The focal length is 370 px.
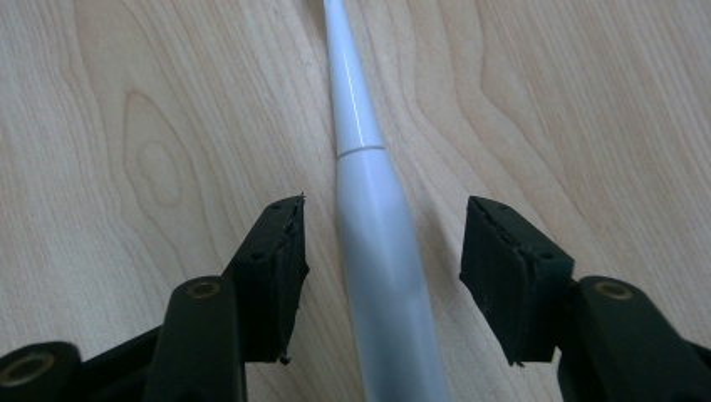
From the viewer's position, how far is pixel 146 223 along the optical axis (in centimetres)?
12.5

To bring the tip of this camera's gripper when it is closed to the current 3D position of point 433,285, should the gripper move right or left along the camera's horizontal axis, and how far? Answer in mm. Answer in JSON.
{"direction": "right", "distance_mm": 18}

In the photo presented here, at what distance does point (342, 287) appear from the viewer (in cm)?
12.5

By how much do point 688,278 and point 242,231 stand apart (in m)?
0.159

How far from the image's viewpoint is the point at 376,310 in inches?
3.67

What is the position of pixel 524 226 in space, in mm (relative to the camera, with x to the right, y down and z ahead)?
(37, 6, 80)

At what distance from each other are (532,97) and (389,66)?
0.054 metres

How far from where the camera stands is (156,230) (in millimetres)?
125

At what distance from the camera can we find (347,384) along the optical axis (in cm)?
12.1

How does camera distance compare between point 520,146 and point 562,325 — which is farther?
point 520,146

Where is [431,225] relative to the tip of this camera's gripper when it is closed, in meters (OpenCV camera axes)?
(0.018, 0.002, 0.016)

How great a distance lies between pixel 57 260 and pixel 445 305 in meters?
0.133

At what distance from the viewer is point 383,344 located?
0.093 m

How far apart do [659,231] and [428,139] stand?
0.091 m

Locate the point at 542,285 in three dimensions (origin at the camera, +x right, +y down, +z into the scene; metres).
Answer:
(0.035, 0.016, 0.067)

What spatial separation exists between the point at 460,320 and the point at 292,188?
0.243ft

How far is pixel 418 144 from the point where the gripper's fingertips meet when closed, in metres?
0.036

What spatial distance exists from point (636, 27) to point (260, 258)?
165 millimetres

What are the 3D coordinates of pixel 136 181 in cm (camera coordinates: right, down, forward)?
(-7.6, -0.7, 12.6)

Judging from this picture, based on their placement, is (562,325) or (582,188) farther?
(582,188)

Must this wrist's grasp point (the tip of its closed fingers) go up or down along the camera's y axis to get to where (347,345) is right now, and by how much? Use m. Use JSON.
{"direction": "down", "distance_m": 0.042}

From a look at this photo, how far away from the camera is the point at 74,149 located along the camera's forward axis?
12.7 cm

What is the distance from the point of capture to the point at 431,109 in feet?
0.438

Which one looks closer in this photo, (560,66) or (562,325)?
(562,325)

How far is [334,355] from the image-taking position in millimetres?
122
